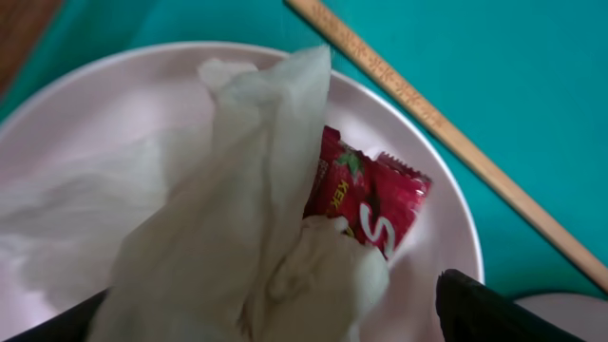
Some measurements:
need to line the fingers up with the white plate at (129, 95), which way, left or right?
Left for the white plate at (129, 95).
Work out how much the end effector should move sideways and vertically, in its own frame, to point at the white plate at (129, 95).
The gripper should go 5.4 cm left and 5.2 cm up.
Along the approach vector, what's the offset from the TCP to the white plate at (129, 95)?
About 2.6 cm.
